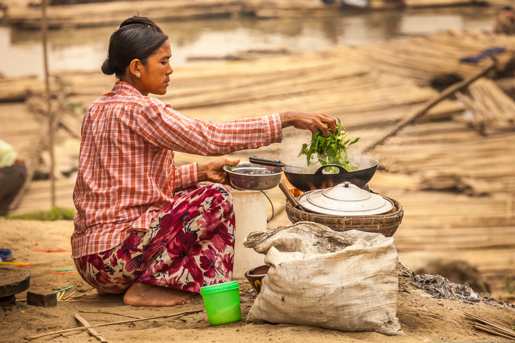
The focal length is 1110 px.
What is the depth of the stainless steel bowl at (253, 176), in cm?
637.9
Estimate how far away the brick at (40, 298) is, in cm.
591.8
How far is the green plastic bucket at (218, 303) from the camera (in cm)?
536.7
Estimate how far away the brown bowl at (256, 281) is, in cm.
562.1
